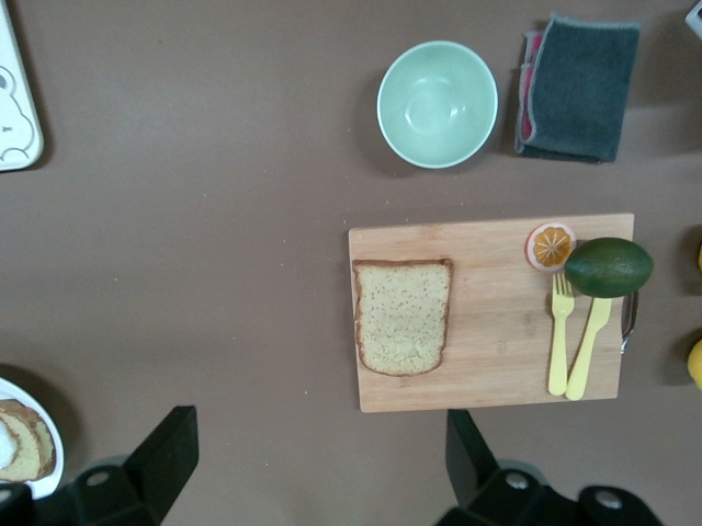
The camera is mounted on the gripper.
camera-to-surface at 138,27 distance (inches) = 18.0
the surface at 268,395 rearward offset from the surface at 533,503 (inches) = 18.2
the surface at 441,414 observed depth (inches) = 22.1
the surface at 93,175 distance from lens (inches) = 19.5
the surface at 376,307 depth (from camera) (inches) = 20.2
the surface at 382,190 observed depth (inches) = 19.5
